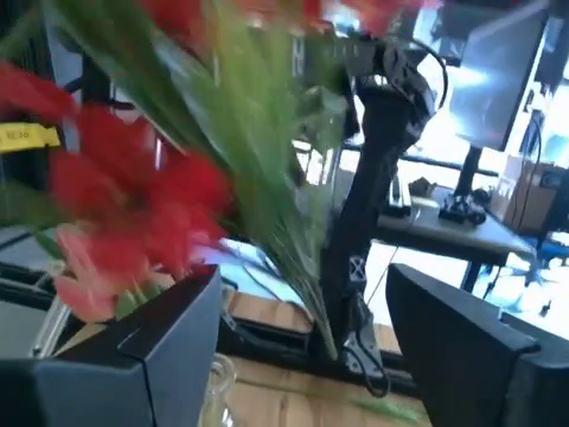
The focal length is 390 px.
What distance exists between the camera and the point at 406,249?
0.867 m

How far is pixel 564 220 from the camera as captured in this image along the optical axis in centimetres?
195.1

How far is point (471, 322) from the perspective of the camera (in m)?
0.070

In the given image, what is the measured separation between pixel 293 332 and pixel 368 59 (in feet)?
1.357

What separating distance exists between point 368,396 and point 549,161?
1.929 metres

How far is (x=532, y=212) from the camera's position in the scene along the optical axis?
1.991 metres

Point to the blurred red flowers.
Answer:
(125, 191)

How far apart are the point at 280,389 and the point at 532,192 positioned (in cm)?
197.2

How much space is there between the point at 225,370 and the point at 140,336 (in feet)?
1.649

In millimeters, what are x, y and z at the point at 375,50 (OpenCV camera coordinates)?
(95, -171, 404)

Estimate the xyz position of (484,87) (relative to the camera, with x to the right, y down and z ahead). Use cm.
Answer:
(49.5, -31.4, 96.4)

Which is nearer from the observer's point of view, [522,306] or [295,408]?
[295,408]

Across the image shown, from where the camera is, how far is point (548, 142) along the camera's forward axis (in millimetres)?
3277

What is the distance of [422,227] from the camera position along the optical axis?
2.848 ft

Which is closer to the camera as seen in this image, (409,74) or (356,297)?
(409,74)

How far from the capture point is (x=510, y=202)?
2061 millimetres

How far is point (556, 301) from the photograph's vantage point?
319.5 cm
